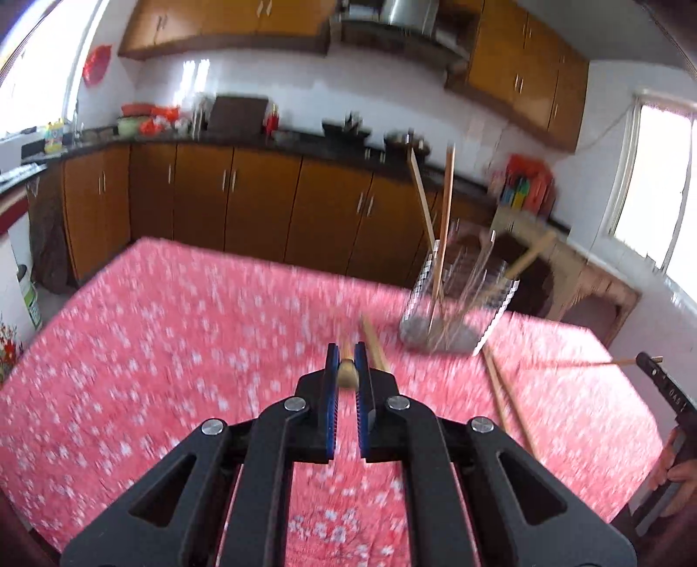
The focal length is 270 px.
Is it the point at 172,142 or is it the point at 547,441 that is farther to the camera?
the point at 172,142

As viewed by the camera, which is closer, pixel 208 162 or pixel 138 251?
pixel 138 251

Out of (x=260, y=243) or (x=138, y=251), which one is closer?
(x=138, y=251)

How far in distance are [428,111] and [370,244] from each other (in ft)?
3.709

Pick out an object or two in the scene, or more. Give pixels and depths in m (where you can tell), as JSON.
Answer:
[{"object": "wooden chopstick", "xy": [347, 375]}, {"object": "clear ribbed holder", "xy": [458, 301]}, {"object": "pink flowered table", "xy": [174, 349], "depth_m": 0.246}]

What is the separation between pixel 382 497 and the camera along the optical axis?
0.172m

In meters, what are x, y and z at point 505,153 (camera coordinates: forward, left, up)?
(1.752, -1.302, 1.072)

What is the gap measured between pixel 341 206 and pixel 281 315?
45.30 inches

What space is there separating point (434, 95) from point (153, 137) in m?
1.929

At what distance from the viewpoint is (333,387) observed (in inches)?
3.38

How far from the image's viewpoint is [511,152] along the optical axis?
5.726ft

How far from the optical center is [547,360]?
0.407 metres

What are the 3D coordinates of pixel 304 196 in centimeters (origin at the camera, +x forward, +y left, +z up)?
(136.4, 23.1, 46.2)

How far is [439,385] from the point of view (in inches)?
12.01

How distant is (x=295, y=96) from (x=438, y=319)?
1.867 meters

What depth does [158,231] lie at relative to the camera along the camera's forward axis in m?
1.395

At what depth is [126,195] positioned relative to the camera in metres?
1.214

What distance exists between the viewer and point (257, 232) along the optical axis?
4.774 feet
